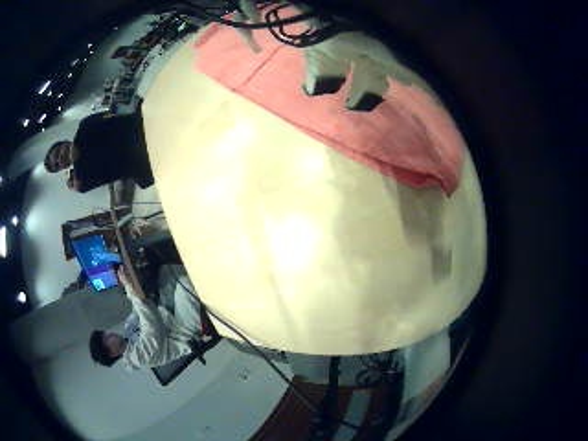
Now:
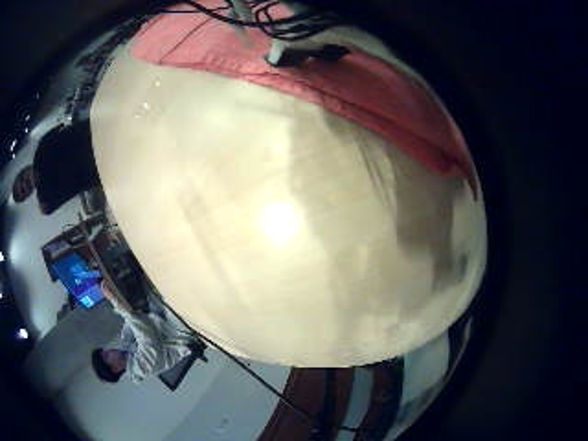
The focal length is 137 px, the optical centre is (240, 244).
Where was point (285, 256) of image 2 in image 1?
[306, 228]
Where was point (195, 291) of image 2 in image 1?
[229, 265]
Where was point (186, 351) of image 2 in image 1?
[186, 350]
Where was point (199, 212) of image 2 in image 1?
[251, 198]
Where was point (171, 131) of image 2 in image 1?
[240, 144]
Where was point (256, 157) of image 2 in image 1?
[294, 168]
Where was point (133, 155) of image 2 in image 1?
[200, 154]
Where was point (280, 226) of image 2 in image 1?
[304, 209]
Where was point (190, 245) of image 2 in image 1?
[237, 223]
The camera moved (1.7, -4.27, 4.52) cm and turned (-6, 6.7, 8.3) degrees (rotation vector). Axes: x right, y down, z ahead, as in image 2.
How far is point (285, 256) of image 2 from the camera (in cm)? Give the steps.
In image 1: (306, 228)
Lens distortion: small
Corrected for the turn = (306, 228) rotated by (6, -6.7, -8.3) degrees = (285, 206)
Disparity in y = 206 - 256 = -50 px
Pixels from centre = 206 - 244 = -38 px
Depth = (focal length * move down - pixels from centre * move ahead) / disparity = (137 * (-4.27) - (-38) * 4.52) / (-50) = (-584.99 - (-171.76)) / (-50) = -413.23 / (-50) = 8.3 cm
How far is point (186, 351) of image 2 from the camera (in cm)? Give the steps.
In image 1: (186, 350)
Lens distortion: too large to triangulate
Estimated depth ≈ 83.9 cm
